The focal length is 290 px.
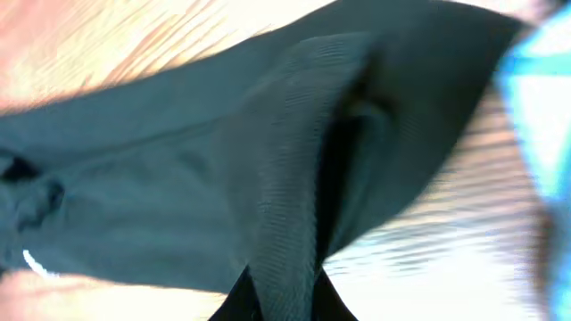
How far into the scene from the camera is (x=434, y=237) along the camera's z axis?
17.2 centimetres

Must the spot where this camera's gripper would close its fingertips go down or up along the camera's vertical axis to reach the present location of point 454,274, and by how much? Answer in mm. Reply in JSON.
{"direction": "down", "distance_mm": 34}

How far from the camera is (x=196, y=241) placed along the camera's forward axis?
0.242 metres

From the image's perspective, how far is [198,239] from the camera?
240 millimetres

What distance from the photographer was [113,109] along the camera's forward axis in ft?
0.825

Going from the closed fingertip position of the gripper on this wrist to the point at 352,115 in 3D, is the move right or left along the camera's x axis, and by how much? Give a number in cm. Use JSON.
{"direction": "right", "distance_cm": 3.9}

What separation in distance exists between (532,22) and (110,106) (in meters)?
0.295

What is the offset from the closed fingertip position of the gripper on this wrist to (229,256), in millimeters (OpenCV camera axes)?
(-43, 43, 137)

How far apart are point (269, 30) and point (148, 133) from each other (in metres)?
0.134

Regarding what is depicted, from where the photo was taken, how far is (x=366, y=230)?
0.613 feet

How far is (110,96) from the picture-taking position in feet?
0.825

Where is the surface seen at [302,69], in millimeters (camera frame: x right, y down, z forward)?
(12, -54, 175)

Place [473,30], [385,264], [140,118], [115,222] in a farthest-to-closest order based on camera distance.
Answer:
[115,222], [140,118], [385,264], [473,30]

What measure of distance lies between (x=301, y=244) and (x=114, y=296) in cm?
32.3

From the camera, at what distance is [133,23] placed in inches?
9.01

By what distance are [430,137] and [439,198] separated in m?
0.036

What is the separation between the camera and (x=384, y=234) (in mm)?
184

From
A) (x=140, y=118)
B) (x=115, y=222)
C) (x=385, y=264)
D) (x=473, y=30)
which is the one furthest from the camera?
(x=115, y=222)

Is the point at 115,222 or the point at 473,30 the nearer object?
the point at 473,30

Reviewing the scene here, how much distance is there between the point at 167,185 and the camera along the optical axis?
0.240 metres

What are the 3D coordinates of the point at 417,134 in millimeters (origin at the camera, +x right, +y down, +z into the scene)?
(75, -14, 162)

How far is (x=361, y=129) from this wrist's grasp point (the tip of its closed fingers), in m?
0.099

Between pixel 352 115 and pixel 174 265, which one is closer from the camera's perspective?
pixel 352 115

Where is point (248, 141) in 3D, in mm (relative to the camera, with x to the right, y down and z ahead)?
(-24, -12, 200)

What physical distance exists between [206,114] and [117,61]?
0.330ft

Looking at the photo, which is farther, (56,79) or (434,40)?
(56,79)

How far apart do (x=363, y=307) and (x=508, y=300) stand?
0.084 m
